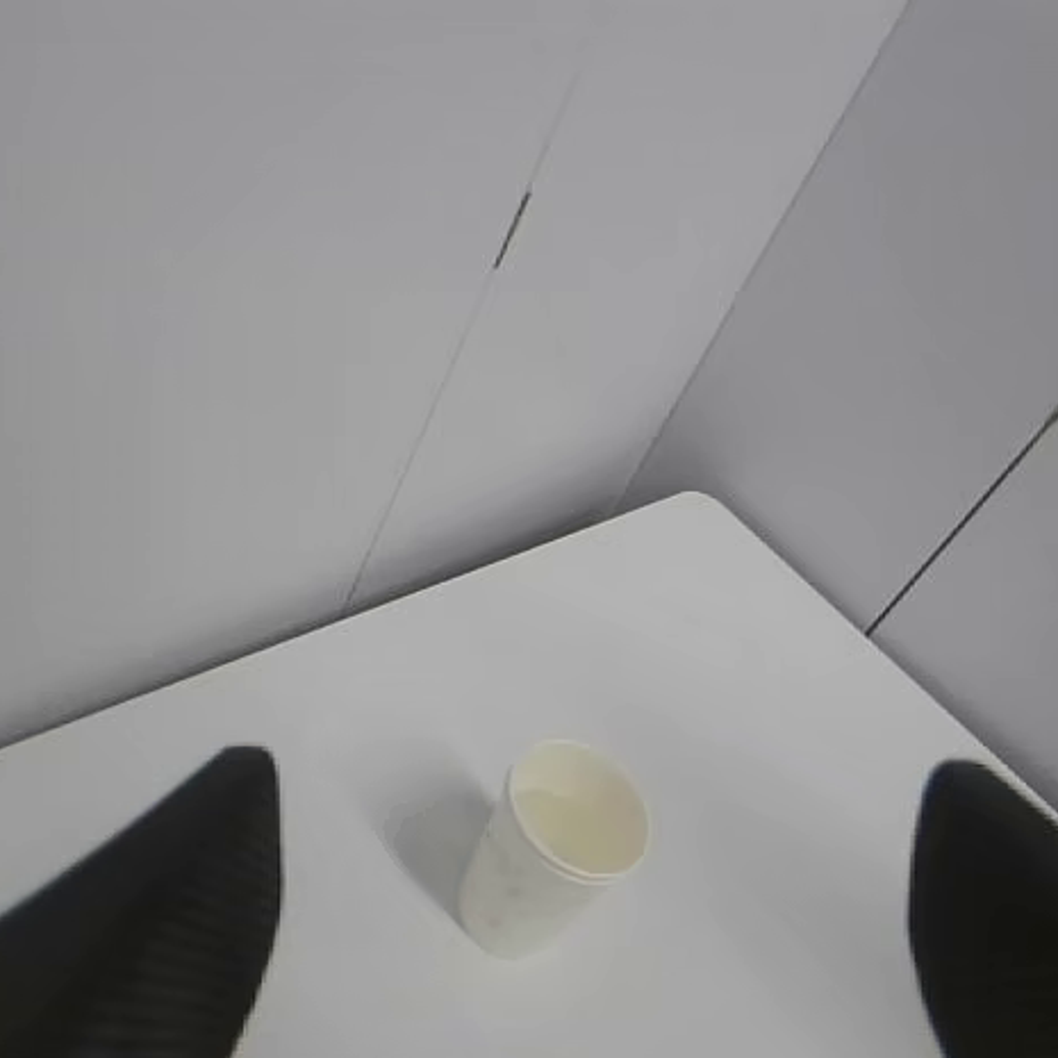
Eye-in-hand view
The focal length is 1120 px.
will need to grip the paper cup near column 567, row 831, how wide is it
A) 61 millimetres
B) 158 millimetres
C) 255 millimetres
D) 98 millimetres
A) 61 millimetres
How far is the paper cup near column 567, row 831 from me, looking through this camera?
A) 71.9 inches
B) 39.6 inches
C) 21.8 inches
C) 21.8 inches
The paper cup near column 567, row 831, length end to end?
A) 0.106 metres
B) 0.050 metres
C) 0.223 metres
A) 0.106 metres
